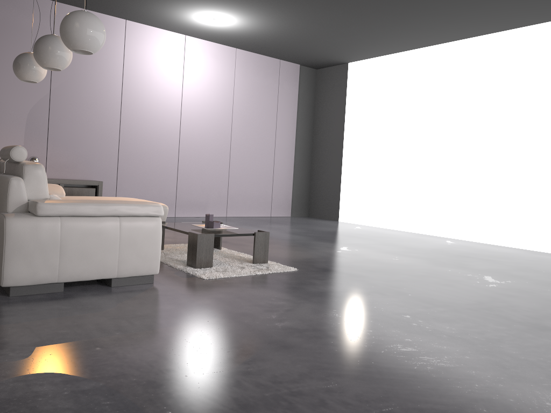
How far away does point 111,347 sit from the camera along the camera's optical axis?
6.56ft

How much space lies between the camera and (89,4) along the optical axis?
6603 mm

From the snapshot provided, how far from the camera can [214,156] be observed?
8.27 metres

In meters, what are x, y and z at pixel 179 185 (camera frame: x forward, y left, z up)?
(7.88, 1.58, -0.05)

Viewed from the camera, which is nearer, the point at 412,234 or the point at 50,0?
the point at 50,0

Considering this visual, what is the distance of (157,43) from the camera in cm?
753

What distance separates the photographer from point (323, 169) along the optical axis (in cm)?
941

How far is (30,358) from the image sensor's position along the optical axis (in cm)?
183

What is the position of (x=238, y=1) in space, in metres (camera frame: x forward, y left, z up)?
(6.16, 0.48, 2.35)

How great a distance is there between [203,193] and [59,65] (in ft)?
14.2

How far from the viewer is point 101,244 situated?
115 inches

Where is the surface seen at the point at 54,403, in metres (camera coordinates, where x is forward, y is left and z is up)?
(1.50, 0.70, -0.69)

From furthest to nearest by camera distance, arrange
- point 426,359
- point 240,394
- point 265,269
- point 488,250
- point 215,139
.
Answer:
point 215,139
point 488,250
point 265,269
point 426,359
point 240,394

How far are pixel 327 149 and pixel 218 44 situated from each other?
114 inches

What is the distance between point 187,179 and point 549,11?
223 inches

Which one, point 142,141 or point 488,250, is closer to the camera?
point 488,250

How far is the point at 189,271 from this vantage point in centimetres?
358

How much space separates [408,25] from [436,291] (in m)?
4.47

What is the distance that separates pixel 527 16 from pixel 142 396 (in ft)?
21.2

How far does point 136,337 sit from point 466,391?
1.38 metres

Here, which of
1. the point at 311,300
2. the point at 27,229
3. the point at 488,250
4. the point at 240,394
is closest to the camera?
the point at 240,394

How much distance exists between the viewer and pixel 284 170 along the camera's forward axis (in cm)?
925

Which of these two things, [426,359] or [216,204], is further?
[216,204]
